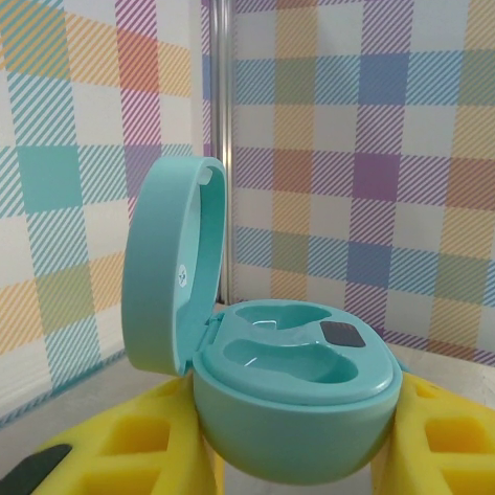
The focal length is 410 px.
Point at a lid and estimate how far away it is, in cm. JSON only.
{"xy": [178, 225], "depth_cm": 7.4}
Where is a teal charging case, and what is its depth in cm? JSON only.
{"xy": [308, 432], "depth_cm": 6.5}
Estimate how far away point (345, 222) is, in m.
0.833
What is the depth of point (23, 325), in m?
0.552
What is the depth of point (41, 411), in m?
0.545
